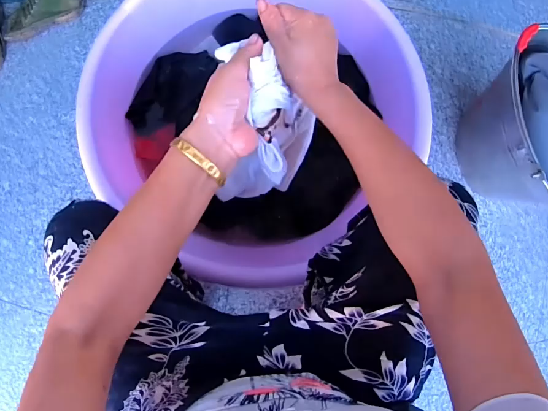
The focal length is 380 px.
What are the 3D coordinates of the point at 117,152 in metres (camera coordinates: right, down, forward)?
(-0.254, -0.084, 0.574)

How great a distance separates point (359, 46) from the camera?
64.8 centimetres

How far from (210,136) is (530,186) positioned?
2.574 ft

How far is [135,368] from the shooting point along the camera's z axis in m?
0.34

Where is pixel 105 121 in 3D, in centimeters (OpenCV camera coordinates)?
(-26.9, -13.4, 55.1)

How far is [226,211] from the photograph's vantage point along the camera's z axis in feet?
1.95

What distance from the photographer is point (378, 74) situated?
2.075ft

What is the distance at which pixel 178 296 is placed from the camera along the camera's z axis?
0.37 meters

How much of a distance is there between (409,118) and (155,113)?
0.45 metres

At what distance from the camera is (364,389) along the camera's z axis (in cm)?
37.9

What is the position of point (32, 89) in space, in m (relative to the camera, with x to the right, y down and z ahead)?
(-0.546, -0.259, 0.701)

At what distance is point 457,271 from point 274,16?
28.5 centimetres

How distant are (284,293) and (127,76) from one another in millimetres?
501

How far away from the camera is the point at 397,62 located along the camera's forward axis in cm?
56.8

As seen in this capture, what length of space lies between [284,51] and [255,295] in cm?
50.1

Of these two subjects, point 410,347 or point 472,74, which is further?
point 472,74

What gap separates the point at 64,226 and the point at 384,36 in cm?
55.4

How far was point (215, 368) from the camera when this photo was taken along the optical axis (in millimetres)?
403

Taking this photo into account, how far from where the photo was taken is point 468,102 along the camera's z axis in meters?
0.76
